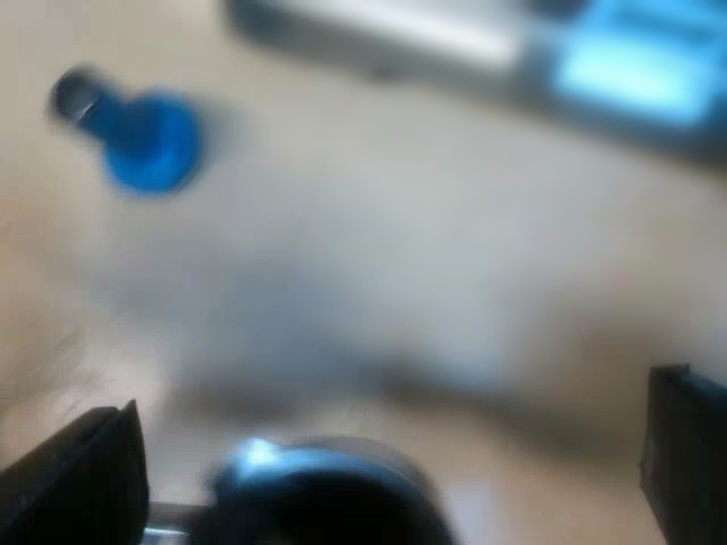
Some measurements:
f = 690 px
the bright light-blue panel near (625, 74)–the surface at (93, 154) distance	25.7 centimeters
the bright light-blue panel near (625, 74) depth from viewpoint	25.7 centimeters
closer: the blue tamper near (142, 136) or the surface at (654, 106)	the surface at (654, 106)
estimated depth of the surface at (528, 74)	27.0 centimeters
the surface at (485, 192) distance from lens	31.7 centimeters
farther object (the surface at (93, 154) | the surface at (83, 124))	the surface at (93, 154)
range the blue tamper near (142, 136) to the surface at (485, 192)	15.8 centimeters
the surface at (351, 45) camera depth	30.2 centimeters
